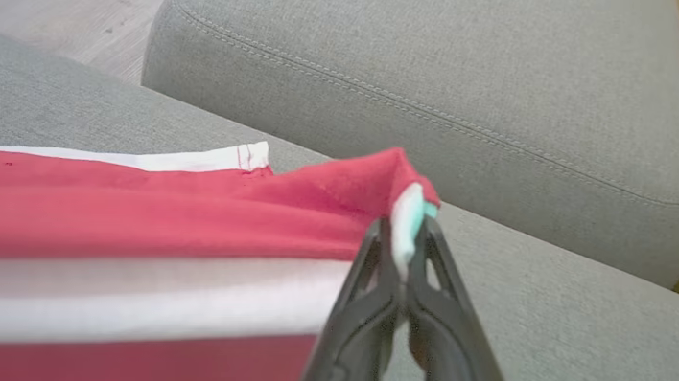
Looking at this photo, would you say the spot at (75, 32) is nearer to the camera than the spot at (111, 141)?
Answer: No
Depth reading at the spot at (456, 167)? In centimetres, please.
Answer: Around 39.8 cm
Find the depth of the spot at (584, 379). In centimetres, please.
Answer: Around 22.7 cm
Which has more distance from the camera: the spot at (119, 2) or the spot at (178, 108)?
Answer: The spot at (119, 2)
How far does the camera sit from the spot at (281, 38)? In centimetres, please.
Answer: Around 41.4 cm
